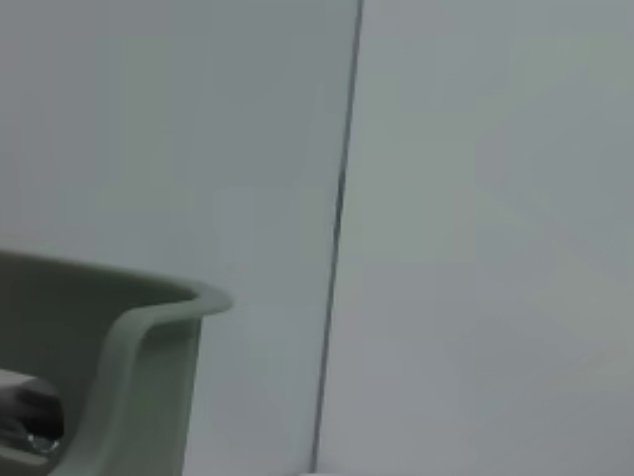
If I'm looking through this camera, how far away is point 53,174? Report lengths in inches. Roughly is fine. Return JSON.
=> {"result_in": 28}
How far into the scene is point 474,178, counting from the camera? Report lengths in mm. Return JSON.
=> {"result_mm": 949}
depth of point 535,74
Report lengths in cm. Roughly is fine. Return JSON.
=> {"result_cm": 93}
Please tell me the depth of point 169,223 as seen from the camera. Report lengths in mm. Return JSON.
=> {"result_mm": 808}
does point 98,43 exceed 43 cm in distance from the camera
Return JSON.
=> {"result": true}
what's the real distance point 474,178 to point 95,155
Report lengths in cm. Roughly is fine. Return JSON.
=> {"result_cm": 30}
